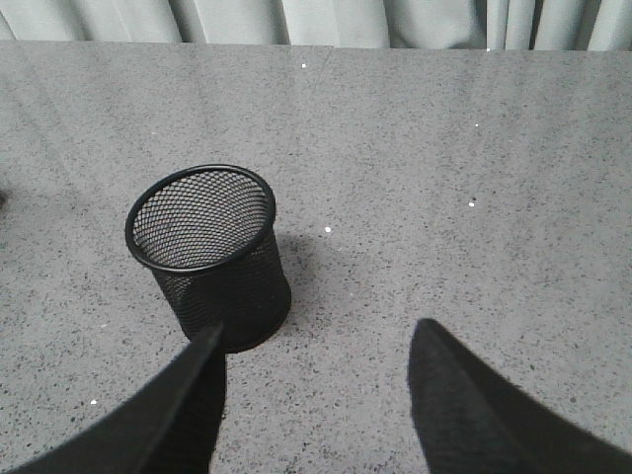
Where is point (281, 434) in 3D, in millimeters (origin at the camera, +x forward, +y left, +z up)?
(289, 23, -124)

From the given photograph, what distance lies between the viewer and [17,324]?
1.194ft

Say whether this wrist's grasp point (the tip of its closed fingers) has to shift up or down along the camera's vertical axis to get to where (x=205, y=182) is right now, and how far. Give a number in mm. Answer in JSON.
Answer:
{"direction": "up", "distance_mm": 61}

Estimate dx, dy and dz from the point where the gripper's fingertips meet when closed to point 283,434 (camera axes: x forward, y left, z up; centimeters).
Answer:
(17.2, 2.2, -9.1)

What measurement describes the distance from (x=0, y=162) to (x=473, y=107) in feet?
1.626

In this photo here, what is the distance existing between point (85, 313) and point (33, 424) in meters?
0.082

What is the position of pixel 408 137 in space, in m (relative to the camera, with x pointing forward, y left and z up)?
(0.474, -0.087, 0.087)

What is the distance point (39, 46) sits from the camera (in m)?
0.698

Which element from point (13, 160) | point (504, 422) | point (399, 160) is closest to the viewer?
point (504, 422)

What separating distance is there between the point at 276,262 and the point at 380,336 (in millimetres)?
88

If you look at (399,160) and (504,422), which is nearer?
(504,422)

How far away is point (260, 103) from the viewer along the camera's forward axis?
54.2 cm

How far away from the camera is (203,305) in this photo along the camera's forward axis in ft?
0.944

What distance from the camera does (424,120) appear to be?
0.490 m

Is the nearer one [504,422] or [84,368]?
[504,422]

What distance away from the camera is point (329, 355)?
322mm

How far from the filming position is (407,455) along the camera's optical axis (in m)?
0.274

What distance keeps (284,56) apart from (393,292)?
0.380 metres

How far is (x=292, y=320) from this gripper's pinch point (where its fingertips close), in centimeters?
23.0

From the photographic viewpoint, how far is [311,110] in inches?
20.60

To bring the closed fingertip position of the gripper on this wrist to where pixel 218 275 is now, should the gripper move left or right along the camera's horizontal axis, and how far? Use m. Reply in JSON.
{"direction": "left", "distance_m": 0.057}

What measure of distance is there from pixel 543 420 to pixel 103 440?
64mm

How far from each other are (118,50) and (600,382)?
2.183 ft

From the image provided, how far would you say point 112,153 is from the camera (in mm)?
504

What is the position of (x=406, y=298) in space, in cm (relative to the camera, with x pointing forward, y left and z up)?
(34.7, -6.2, -5.2)

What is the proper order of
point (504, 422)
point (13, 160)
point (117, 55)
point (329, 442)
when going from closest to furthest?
1. point (504, 422)
2. point (329, 442)
3. point (13, 160)
4. point (117, 55)

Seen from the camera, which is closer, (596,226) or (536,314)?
(536,314)
